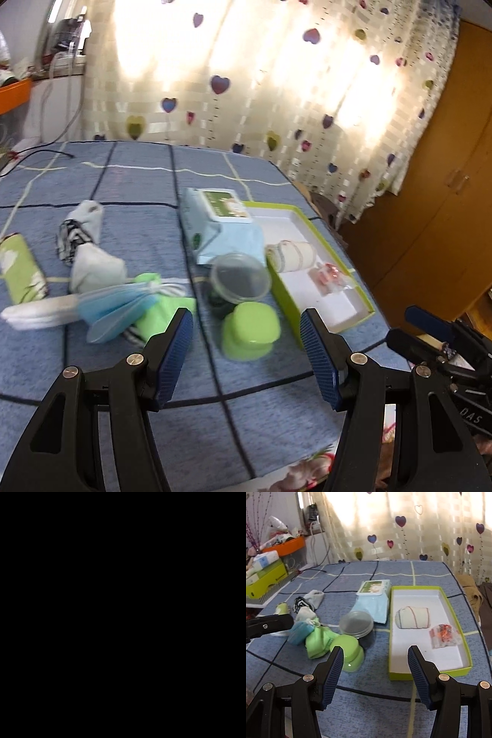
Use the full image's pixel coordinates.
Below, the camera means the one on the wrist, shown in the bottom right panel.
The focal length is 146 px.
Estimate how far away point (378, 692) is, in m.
0.225
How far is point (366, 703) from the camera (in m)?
0.212
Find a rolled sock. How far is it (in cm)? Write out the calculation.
Pixel: (412, 617)
Endpoints: (394, 617), (429, 617)
Apparent size = 429 − 394 = 35 px
Actual size ≈ 7.8 cm
Depth = focal length × actual size / apparent size = 146 × 7.8 / 35 = 32.5 cm
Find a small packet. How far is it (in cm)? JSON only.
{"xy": [444, 636], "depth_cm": 26.8}
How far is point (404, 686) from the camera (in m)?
0.228
